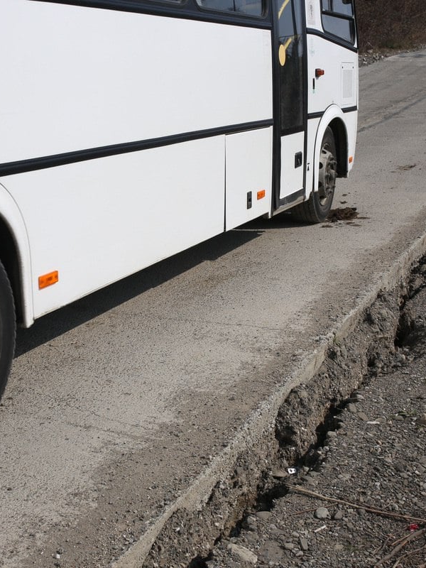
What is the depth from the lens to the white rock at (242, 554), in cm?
286.9
